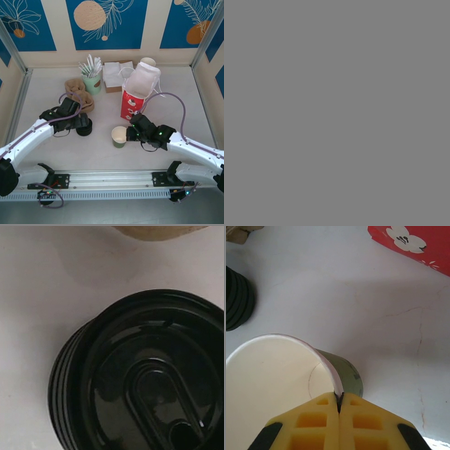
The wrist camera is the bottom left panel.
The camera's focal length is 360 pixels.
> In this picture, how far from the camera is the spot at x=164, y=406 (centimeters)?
16.1 centimeters
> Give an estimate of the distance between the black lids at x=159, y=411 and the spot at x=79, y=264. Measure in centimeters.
9.8 centimeters
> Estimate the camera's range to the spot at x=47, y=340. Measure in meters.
0.203 meters
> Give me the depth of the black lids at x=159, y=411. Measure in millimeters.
160 millimeters
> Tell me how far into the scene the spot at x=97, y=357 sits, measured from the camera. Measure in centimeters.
14.2 centimeters
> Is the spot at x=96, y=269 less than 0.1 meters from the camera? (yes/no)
no
